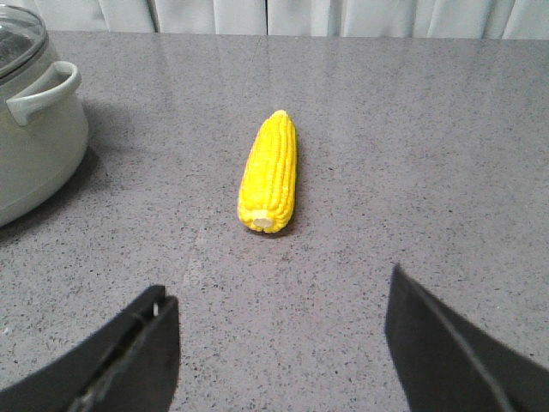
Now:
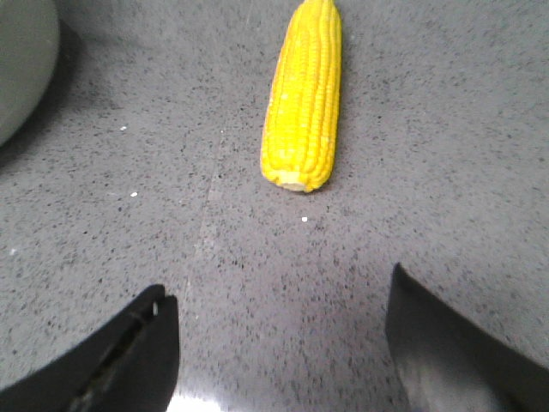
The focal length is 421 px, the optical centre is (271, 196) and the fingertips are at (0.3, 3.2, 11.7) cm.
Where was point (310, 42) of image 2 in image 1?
[273, 135]
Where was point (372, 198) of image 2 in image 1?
[326, 239]
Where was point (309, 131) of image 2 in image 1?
[273, 182]
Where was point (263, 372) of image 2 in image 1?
[239, 365]
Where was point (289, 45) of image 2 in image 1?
[258, 139]
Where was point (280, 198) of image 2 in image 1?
[253, 241]
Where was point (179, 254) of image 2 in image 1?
[170, 282]
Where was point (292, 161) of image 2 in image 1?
[261, 200]
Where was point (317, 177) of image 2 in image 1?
[280, 214]
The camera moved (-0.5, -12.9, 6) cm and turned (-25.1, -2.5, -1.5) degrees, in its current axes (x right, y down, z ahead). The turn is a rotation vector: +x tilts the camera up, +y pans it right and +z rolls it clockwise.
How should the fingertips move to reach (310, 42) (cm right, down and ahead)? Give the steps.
In image 1: (273, 135)
Lens distortion: small
With the camera's turn undone = (273, 135) rotated by (25.1, 2.5, 1.5) degrees = (298, -81)
Shift in y = -81 - 42 = -123 px
Pixels from centre = -81 - 196 = -277 px
Depth = (focal length * move down - pixels from centre * move ahead) / shift = (421 * (-12.9) - (-277) * 6) / (-123) = (-5430.9 - (-1662)) / (-123) = -3768.9 / (-123) = 30.6 cm
Right of the camera = (x - centre x) * depth / focal length = (310 - 271) * 30.6 / 421 = 2.8 cm
Down from the camera = (y - centre y) * depth / focal length = (42 - 196) * 30.6 / 421 = -11.2 cm
From the fingertips = (right, down, depth) - fingertips = (2.8, -11.2, 30.6) - (0.3, 3.2, 11.7) = (2.5, -14.4, 18.9) cm
Between the fingers? no
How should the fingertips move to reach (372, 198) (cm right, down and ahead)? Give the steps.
In image 1: (326, 239)
Lens distortion: small
With the camera's turn undone = (326, 239) rotated by (25.1, 2.5, 1.5) degrees = (350, 50)
Shift in y = 50 - 198 = -148 px
Pixels from centre = 50 - 196 = -146 px
Depth = (focal length * move down - pixels from centre * move ahead) / shift = (421 * (-12.9) - (-146) * 6) / (-148) = (-5430.9 - (-876)) / (-148) = -4554.9 / (-148) = 30.8 cm
Right of the camera = (x - centre x) * depth / focal length = (372 - 271) * 30.8 / 421 = 7.4 cm
Down from the camera = (y - centre y) * depth / focal length = (198 - 196) * 30.8 / 421 = 0.1 cm
From the fingertips = (right, down, depth) - fingertips = (7.4, 0.1, 30.8) - (0.3, 3.2, 11.7) = (7.1, -3.1, 19.1) cm
Between the fingers? no
